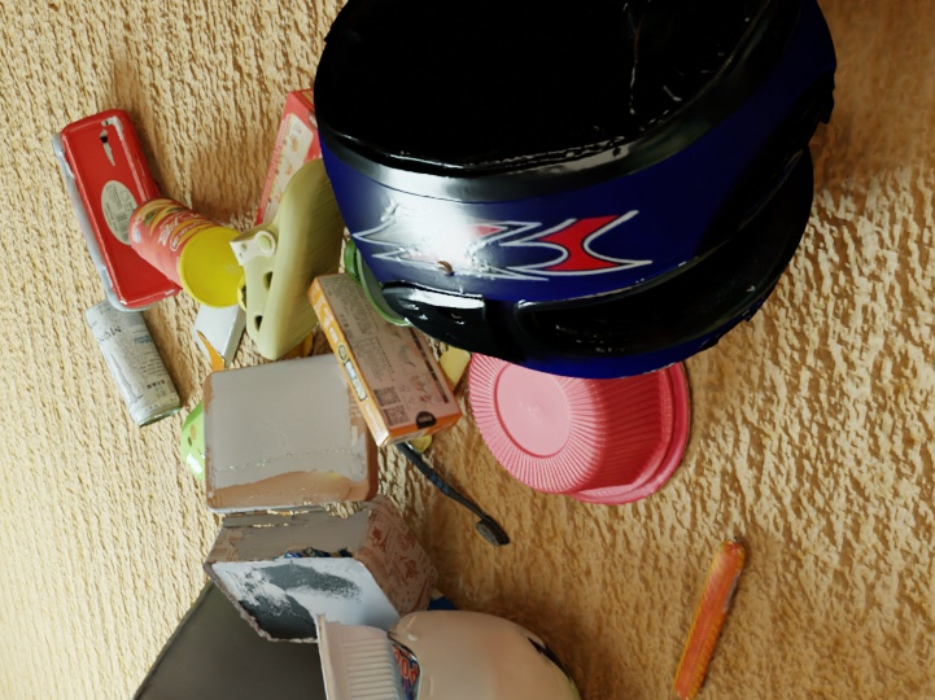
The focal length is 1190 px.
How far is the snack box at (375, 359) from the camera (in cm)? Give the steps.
Endpoints: (342, 272), (424, 435)
Physical size ≈ 15.1 cm
Apparent size = √((424 - 342)² + (435 - 272)²) = 182 px
Depth = focal length · physical size / apparent size = 1190 · 15.1 / 182 = 98.7 cm
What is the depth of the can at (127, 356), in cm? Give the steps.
Endpoints: (106, 300), (160, 420)
Physical size ≈ 15.1 cm
Apparent size = √((160 - 106)² + (420 - 300)²) = 132 px
Depth = focal length · physical size / apparent size = 1190 · 15.1 / 132 = 136.1 cm
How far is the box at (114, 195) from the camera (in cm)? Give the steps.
Endpoints: (87, 116), (156, 303)
Physical size ≈ 21.4 cm
Apparent size = √((156 - 87)² + (303 - 116)²) = 199 px
Depth = focal length · physical size / apparent size = 1190 · 21.4 / 199 = 128.0 cm
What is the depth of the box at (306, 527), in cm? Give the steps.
Endpoints: (308, 357), (308, 642)
Physical size ≈ 25.5 cm
Apparent size = 642 - 357 = 285 px
Depth = focal length · physical size / apparent size = 1190 · 25.5 / 285 = 106.5 cm
